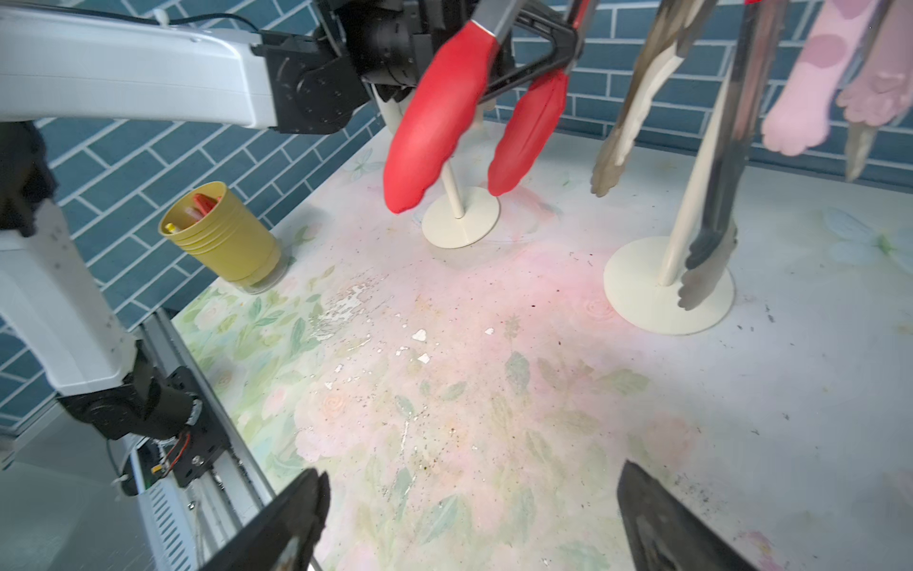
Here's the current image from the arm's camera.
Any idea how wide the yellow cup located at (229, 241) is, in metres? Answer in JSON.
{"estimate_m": 0.109}

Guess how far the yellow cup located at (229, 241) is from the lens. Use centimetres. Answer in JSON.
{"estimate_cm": 52.2}

